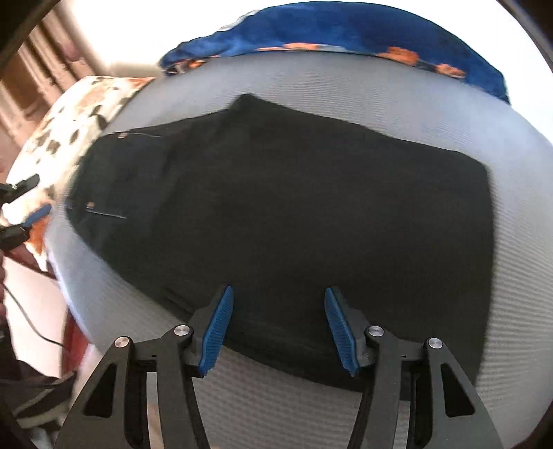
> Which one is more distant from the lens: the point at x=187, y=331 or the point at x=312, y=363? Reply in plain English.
I'd go with the point at x=312, y=363.
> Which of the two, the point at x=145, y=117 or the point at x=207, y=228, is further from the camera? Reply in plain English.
I'd go with the point at x=145, y=117.
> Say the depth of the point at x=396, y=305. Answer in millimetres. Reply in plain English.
I'd estimate 116 millimetres.
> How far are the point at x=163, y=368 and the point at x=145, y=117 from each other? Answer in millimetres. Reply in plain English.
Close to 470 millimetres.
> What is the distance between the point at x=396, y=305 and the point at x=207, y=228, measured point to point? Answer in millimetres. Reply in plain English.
I'd say 155 millimetres.
